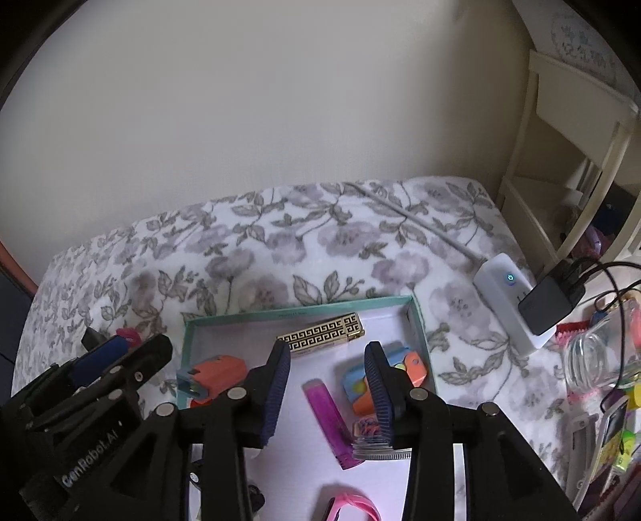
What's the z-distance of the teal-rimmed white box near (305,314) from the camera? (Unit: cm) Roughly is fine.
23
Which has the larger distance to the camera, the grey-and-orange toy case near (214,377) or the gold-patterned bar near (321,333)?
gold-patterned bar
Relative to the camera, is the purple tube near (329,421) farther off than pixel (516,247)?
no
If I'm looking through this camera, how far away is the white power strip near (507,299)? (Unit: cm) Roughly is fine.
20
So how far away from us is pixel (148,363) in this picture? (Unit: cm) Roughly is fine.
10
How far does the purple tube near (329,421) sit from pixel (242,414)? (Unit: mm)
138
